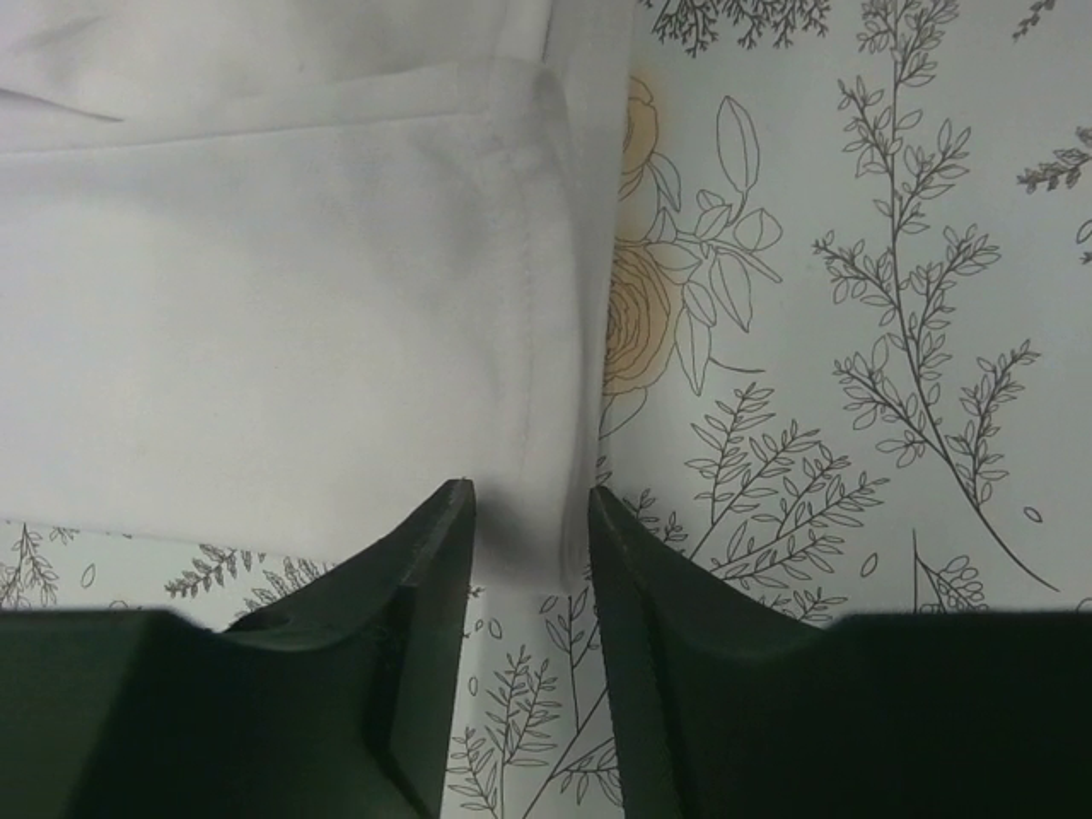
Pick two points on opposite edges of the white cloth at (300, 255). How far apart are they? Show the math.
Real span ≈ 11.4 cm
Endpoints: (287, 553), (308, 81)
Apparent span = √((308 - 287)² + (553 - 81)²) = 472 px
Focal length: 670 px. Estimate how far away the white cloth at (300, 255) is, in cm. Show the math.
Depth = focal length × real span / apparent span = 670 × 11.4 / 472 = 16.2 cm
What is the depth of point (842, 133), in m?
0.139
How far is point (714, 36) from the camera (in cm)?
14.2
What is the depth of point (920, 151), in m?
0.136
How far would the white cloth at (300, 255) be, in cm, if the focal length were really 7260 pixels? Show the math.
Depth = focal length × real span / apparent span = 7260 × 11.4 / 472 = 175.3 cm
